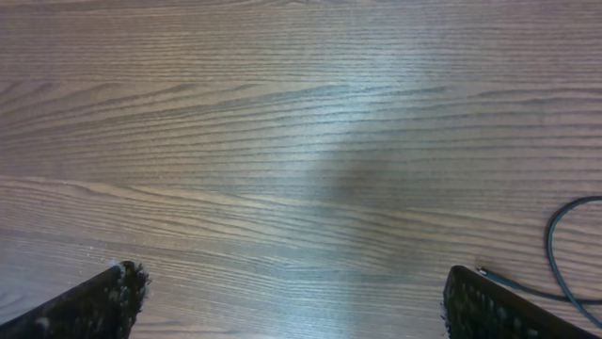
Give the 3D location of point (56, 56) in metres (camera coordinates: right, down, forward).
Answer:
(-0.292, -0.135, 0.365)

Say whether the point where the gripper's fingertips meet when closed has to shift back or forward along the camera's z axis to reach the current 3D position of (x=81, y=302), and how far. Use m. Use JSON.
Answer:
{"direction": "back", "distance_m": 0.026}

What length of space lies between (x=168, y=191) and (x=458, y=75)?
0.330 metres

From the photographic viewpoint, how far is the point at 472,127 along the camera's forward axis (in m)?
0.288

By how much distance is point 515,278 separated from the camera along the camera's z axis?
0.295 meters

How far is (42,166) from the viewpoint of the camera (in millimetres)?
385

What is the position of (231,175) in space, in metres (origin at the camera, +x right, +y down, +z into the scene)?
(-0.074, 0.008, 0.338)

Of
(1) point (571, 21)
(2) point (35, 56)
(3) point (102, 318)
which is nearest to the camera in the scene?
(3) point (102, 318)

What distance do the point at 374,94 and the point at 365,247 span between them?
15.6cm

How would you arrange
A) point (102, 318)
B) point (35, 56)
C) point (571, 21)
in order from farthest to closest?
1. point (35, 56)
2. point (571, 21)
3. point (102, 318)

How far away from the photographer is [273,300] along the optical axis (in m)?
0.345

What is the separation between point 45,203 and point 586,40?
0.612m

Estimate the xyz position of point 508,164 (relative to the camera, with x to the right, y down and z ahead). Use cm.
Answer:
(19.8, -0.3, 28.5)

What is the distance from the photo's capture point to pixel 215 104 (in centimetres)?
33.3

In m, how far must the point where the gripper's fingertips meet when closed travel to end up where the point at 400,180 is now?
0.235

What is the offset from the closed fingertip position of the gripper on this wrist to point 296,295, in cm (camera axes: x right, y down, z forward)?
(-0.2, 10.7, 24.4)

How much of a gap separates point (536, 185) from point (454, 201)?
73mm

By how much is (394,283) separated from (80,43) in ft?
1.473

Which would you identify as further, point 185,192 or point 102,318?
point 185,192

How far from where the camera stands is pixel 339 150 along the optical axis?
31.4 centimetres

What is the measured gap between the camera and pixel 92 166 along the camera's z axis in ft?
1.218

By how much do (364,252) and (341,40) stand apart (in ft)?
0.716

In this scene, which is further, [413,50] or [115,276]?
[413,50]

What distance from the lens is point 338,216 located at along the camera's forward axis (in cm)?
32.1

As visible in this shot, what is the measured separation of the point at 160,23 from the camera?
0.336 m

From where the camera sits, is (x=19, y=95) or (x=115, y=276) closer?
(x=115, y=276)

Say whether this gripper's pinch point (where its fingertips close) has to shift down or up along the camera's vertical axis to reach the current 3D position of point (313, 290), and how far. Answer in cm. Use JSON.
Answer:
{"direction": "down", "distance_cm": 10.0}
